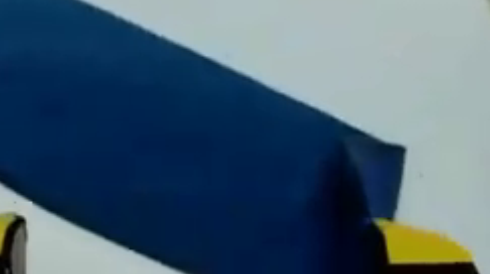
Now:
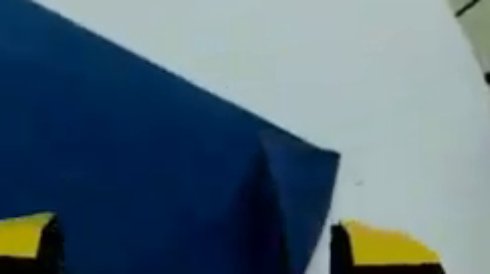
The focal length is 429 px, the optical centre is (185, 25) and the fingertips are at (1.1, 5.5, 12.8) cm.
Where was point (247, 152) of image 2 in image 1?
[322, 149]
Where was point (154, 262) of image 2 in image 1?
[240, 250]
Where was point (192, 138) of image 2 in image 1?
[270, 136]
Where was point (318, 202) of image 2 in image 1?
[390, 192]
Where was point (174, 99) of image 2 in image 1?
[251, 102]
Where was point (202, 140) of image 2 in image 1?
[279, 138]
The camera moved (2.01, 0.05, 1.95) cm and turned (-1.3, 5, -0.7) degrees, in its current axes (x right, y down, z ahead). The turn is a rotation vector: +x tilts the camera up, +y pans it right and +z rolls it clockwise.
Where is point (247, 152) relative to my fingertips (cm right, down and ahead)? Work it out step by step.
Same point in image 1: (322, 149)
Lens distortion: too large to triangulate
Estimated depth ≈ 18.1 cm
Right of the camera ≈ 2.7 cm
Down from the camera ≈ 5.6 cm
From the fingertips = (right, down, depth) - fingertips = (2.7, 5.6, 18.1) - (1.1, 5.5, 12.8) = (1.6, 0.1, 5.3) cm
Between the fingers? no
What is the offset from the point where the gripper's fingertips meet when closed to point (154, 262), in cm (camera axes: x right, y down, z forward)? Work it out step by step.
Same point in image 1: (240, 250)
Lens distortion: too large to triangulate
Estimated depth ≈ 14.5 cm
Right of the camera ≈ -1.2 cm
Down from the camera ≈ 9.1 cm
From the fingertips = (right, down, depth) - fingertips = (-1.2, 9.1, 14.5) - (1.1, 5.5, 12.8) = (-2.3, 3.6, 1.7) cm
Between the fingers? no
